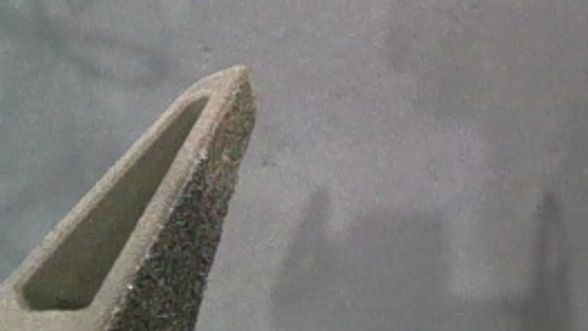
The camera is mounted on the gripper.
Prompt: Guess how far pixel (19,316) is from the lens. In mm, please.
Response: 86 mm

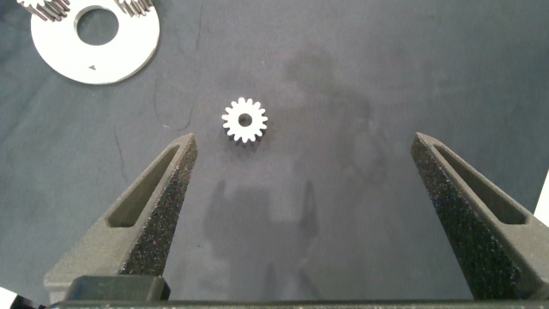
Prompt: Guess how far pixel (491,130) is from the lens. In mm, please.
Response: 369 mm

